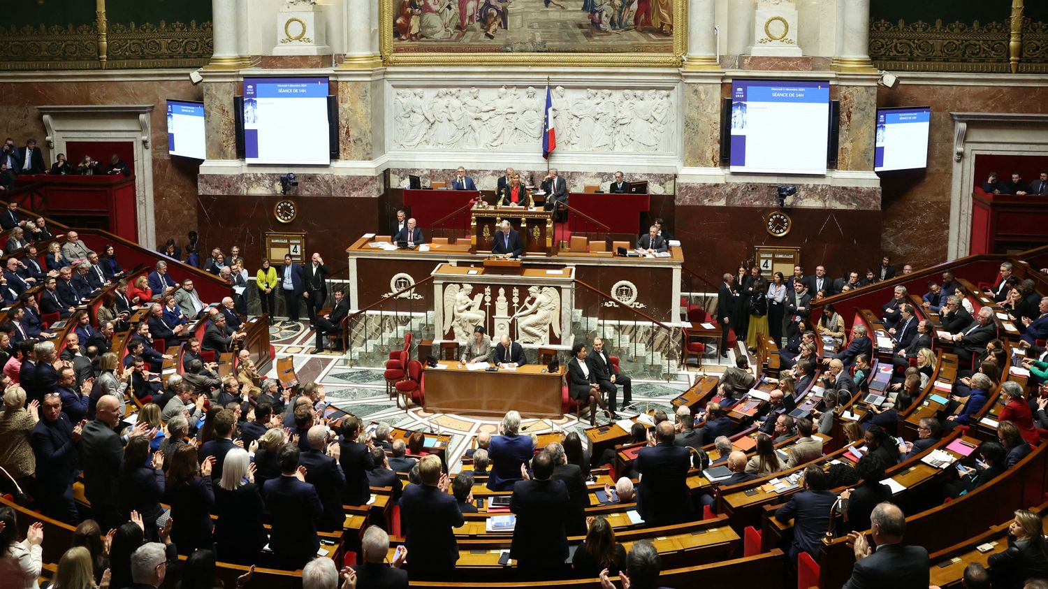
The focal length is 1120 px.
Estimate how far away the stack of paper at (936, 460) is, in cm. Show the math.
Opposite edges: (921, 460), (956, 459)
Physical span ~ 30.0 cm
Apparent span = sqrt((956 - 921)**2 + (460 - 459)**2) = 35 px
Distance from the camera = focal length * physical span / apparent span = 1120 * 30.0 / 35 = 960.0 cm
